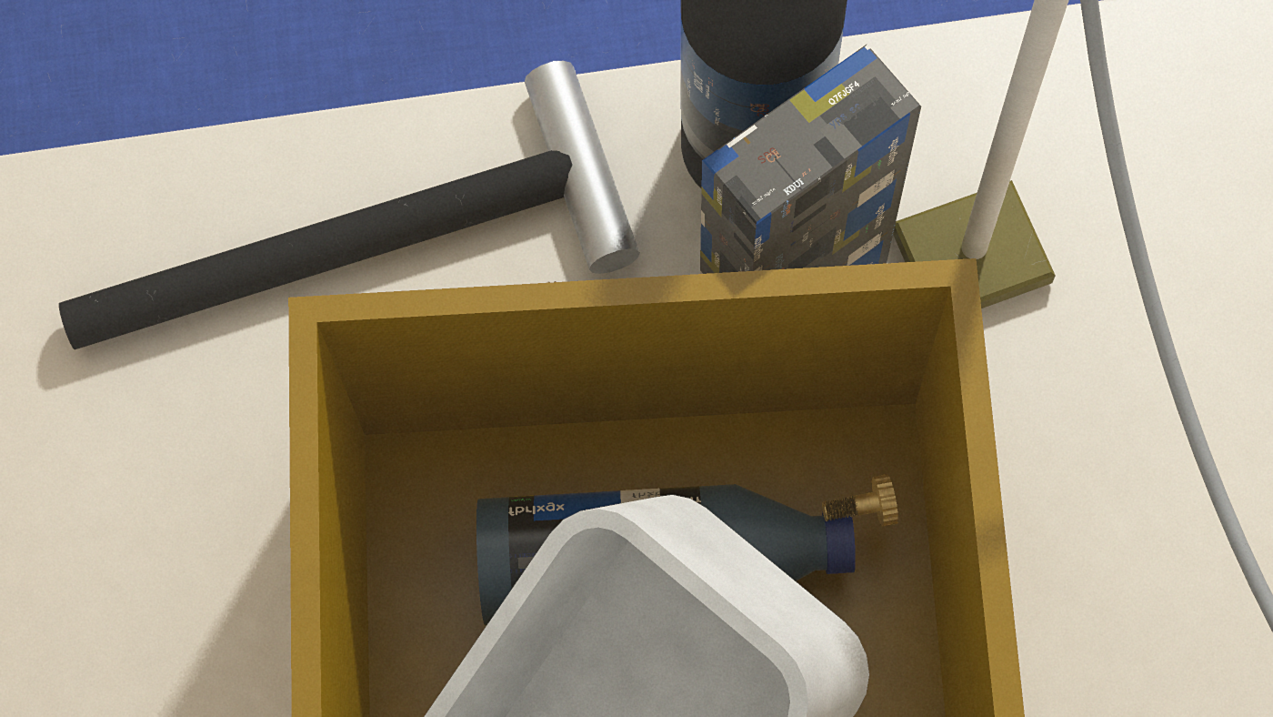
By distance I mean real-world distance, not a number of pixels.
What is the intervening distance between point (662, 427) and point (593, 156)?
14.4 cm

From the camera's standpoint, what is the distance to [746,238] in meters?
1.062

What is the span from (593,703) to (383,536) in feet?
0.588

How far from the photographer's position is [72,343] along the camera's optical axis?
1.208 meters

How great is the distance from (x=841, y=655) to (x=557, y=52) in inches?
52.83

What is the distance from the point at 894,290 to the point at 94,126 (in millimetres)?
1354

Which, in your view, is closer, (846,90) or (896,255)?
(846,90)

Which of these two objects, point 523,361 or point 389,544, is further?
point 389,544

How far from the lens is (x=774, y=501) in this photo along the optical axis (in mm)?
1147

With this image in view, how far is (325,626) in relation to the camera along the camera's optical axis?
1021 millimetres

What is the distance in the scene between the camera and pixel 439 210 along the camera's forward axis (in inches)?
48.04

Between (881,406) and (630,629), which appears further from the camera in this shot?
(881,406)

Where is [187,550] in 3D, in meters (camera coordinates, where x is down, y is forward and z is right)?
(0.095, 1.191, -0.221)

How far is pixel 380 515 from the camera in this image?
3.909 ft

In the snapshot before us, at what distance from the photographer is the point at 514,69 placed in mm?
2251

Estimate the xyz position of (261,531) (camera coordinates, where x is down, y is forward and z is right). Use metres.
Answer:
(0.086, 1.193, -0.185)

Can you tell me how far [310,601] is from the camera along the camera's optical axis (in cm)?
100.7
